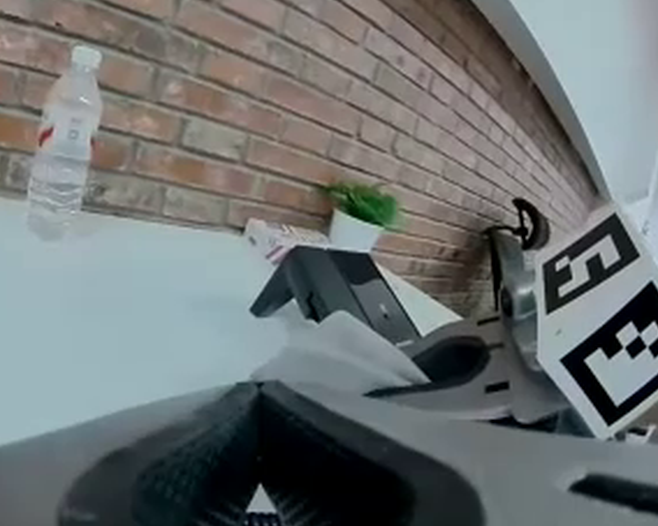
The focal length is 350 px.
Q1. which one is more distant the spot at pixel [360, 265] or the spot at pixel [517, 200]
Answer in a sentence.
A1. Between the spot at pixel [360, 265] and the spot at pixel [517, 200], the more distant from the lens is the spot at pixel [517, 200].

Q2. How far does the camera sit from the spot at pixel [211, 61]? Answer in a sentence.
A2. The distance between the lens and the spot at pixel [211, 61] is 46.9 cm.

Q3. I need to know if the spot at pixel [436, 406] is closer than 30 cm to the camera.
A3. Yes

